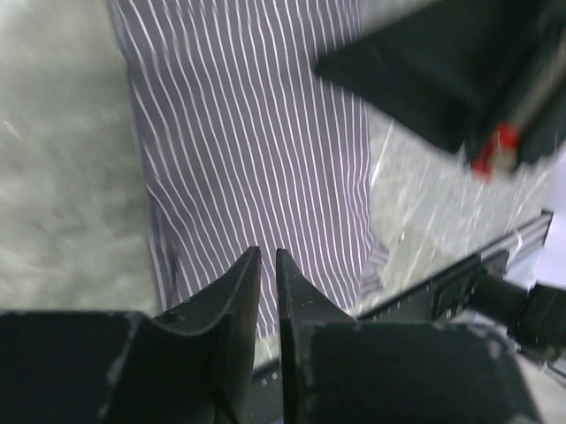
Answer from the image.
Seen from the camera, the spot at 341,20 lies at a depth of twenty-three centimetres.
The nearer to the camera, of the spot at 515,210 and the spot at 480,364, is the spot at 480,364.
The segment joining the spot at 515,210 and the spot at 312,189 has a length of forty-four centimetres.
Comparing how far the spot at 312,189 and the spot at 63,133 are from the camera, the nearer is the spot at 63,133.
Measured point to point, the spot at 480,364 and the spot at 341,20 are twenty-four centimetres apart.
From the camera's viewpoint, the farther of the spot at 263,331 and the spot at 108,82 is the spot at 263,331.
